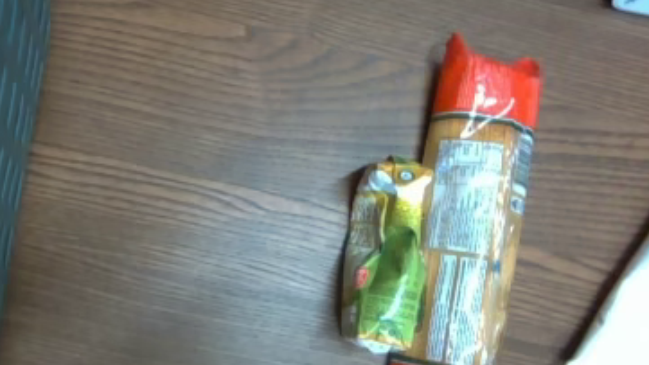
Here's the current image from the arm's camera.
Quick one: the spot at (x=568, y=222) or the spot at (x=110, y=335), which is farther out from the camera?
The spot at (x=568, y=222).

Camera distance of the spot at (x=101, y=56) (centimetres)?
42.7 cm.

Work out how far the spot at (x=62, y=94) is from the camera's viewpoint. In centimetres, please.
41.6 cm.

I want to know how far the spot at (x=62, y=94) is from the spot at (x=110, y=335). In centimetres, please.
18.0 cm.

How far into the scene is the spot at (x=302, y=187), counting from the camera (centimetres)?
44.3 cm.

How far is it from the spot at (x=302, y=187) over to the spot at (x=53, y=128) (centimetres)?
18.9 cm.

